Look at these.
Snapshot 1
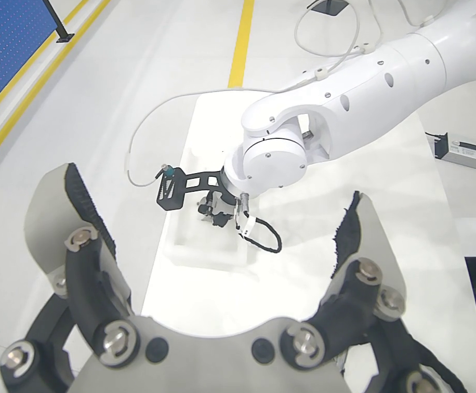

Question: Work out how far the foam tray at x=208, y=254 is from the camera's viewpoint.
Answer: 51.0 centimetres

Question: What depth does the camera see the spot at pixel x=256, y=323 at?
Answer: 45.7 centimetres

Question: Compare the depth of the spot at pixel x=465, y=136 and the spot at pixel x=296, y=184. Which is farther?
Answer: the spot at pixel x=465, y=136

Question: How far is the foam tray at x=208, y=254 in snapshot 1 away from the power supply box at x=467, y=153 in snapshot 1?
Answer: 147.2 centimetres

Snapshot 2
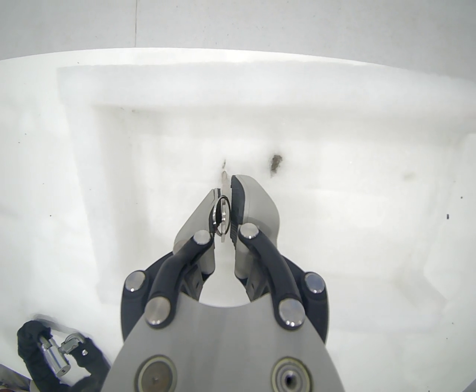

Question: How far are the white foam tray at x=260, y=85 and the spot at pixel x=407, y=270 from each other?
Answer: 20.0 centimetres

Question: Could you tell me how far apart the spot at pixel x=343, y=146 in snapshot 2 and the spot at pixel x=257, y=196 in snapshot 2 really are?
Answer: 8.4 centimetres

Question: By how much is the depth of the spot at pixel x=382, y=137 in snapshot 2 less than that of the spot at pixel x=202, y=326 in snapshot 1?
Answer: 33.0 centimetres

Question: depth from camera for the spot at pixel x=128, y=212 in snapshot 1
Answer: 124.9 centimetres

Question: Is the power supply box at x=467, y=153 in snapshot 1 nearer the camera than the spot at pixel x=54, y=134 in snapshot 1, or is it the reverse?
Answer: the power supply box at x=467, y=153 in snapshot 1

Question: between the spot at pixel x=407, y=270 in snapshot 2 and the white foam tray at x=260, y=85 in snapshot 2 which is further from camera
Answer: the spot at pixel x=407, y=270 in snapshot 2

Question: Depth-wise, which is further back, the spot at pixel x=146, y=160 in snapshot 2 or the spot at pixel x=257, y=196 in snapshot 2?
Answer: the spot at pixel x=146, y=160 in snapshot 2

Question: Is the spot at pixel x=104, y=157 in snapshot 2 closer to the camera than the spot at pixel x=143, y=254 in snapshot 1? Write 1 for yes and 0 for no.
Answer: 1

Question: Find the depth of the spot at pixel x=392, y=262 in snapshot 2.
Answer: 14.2 centimetres

